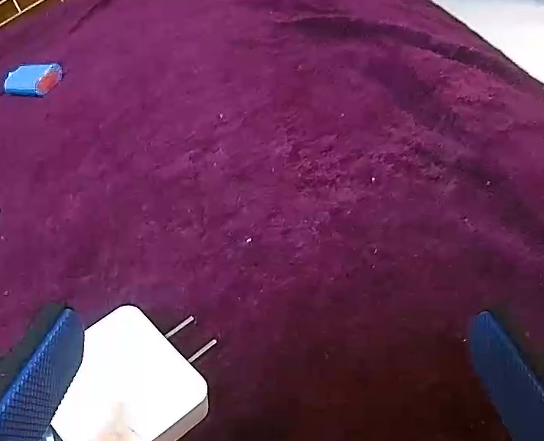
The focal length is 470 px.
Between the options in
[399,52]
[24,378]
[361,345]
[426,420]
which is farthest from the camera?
[399,52]

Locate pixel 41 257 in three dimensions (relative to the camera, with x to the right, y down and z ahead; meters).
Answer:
(-0.127, 0.023, 0.238)

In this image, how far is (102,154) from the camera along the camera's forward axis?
11.29 inches

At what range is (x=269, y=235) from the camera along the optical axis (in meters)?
0.21

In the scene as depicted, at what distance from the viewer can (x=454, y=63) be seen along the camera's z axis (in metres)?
0.24

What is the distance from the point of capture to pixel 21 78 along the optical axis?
0.39 m

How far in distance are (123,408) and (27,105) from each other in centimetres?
34.0

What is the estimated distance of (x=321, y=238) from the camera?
0.646ft

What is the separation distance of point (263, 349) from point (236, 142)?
12.5 cm

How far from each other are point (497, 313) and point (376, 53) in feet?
0.68

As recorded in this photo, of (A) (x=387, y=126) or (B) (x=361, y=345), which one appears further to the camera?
(A) (x=387, y=126)

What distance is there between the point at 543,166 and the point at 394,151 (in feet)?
0.23

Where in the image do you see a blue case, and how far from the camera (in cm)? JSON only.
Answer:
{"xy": [32, 80], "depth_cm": 37.8}

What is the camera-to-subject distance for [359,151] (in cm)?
22.4

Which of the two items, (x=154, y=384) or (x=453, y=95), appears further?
(x=453, y=95)

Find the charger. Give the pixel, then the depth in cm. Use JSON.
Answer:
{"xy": [129, 397], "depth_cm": 13.8}

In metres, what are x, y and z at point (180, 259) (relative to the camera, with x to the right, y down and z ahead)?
(-0.041, 0.018, 0.212)

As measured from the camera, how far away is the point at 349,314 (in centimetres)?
17.0

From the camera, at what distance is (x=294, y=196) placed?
217 mm
